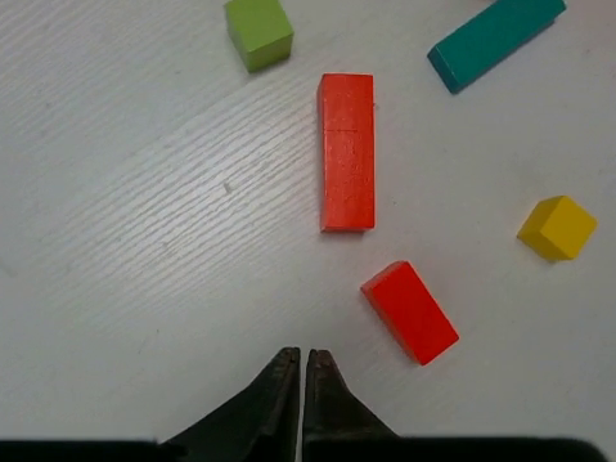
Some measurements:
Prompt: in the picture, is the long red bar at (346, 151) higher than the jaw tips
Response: Yes.

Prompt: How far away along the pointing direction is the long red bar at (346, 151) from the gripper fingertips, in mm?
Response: Approximately 132 mm.

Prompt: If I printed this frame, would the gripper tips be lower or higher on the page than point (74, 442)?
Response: Higher.

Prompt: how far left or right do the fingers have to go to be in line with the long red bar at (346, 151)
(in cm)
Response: Right: 1.6 cm.

